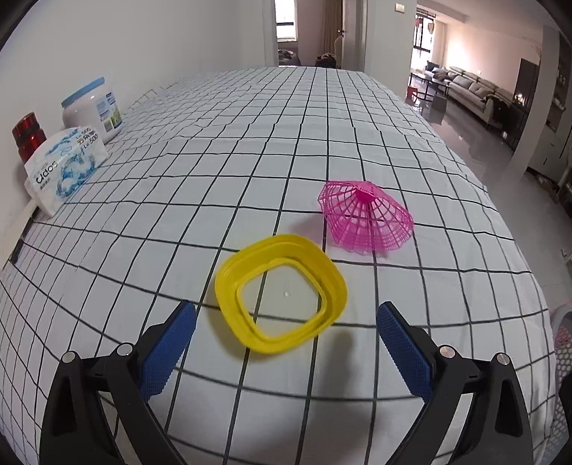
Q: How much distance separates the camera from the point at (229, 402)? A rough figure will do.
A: 0.10m.
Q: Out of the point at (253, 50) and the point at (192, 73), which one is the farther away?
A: The point at (253, 50).
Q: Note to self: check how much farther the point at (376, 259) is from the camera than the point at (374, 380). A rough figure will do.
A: 0.06m.
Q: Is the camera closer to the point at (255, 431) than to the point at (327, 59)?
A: Yes.
